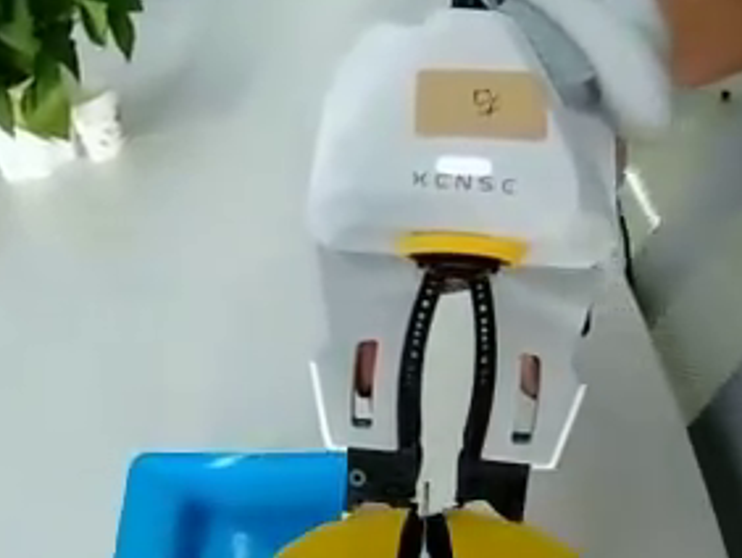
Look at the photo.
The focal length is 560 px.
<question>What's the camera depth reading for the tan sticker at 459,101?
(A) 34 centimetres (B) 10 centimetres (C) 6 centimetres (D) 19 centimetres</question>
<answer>(B)</answer>
